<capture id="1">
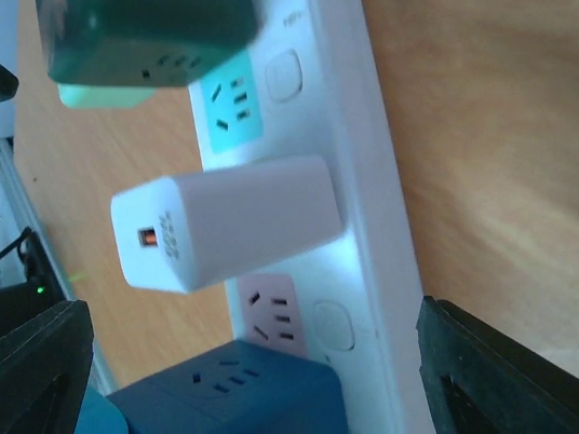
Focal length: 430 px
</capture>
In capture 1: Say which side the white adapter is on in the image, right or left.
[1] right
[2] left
2

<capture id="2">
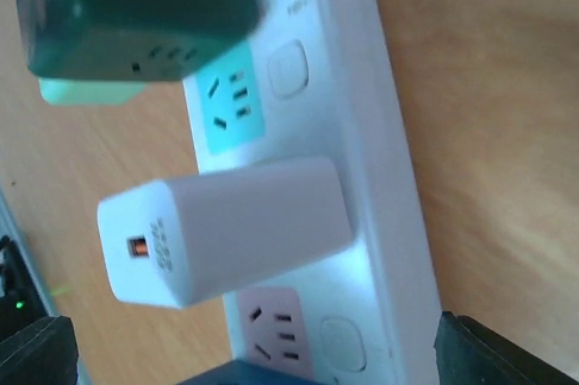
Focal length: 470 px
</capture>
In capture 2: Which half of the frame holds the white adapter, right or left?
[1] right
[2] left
2

